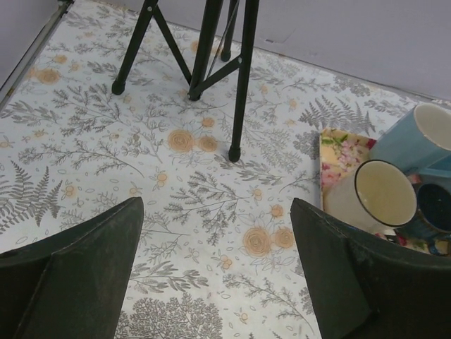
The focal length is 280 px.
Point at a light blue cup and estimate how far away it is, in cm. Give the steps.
Location: (417, 141)
Edge pixels: (397, 121), (435, 163)
Apparent size = sqrt((435 - 397)**2 + (163 - 121)**2) = 57 px
True size ~ 7.8 cm
Depth = focal length * true size / apparent size = 280 * 7.8 / 57 = 38.3 cm
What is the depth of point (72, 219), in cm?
33.6
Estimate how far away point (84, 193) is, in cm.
35.3
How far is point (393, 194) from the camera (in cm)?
37.0
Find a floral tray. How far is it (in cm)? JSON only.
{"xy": [343, 150], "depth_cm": 47.1}
